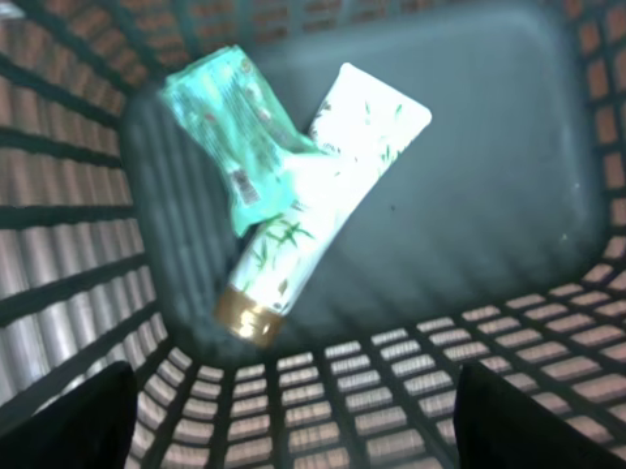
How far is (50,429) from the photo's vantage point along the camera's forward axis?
63 millimetres

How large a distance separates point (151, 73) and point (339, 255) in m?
0.193

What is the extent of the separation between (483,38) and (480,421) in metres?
0.342

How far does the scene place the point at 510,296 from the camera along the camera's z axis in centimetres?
34.3

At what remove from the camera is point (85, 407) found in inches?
2.82

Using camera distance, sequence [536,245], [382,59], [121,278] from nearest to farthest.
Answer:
[121,278] < [382,59] < [536,245]

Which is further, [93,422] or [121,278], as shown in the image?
[121,278]

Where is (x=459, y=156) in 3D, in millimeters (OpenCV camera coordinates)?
(116, -62, 343)

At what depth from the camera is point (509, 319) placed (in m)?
0.308

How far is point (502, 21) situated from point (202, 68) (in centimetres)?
23.8

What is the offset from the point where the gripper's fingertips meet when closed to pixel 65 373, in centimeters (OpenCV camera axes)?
(-10.3, 2.7, 8.5)

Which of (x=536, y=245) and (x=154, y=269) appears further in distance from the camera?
(x=536, y=245)

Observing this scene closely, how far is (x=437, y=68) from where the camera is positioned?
1.107 feet

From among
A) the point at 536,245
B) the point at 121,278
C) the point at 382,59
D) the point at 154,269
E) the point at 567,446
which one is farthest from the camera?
the point at 536,245

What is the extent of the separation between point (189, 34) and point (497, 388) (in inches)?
10.57

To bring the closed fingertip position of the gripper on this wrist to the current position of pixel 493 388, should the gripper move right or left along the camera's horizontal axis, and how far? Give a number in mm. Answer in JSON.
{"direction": "right", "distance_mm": 40}

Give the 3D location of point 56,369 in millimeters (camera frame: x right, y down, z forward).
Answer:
(-110, 58, 174)

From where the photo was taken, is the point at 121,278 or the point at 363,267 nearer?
the point at 121,278

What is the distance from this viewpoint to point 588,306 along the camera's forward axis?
0.985ft

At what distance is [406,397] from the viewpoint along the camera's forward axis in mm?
239

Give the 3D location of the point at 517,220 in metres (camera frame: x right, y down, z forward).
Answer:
(0.164, -0.011, 0.351)

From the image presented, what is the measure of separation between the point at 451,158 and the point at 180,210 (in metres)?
0.216

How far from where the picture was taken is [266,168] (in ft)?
0.898

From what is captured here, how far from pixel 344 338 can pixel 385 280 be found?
0.056 meters

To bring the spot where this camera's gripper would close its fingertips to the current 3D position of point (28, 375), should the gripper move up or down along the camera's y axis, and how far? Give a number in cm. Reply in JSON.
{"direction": "down", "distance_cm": 2.1}

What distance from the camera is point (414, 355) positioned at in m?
0.285

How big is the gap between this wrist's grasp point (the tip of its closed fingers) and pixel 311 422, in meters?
0.155
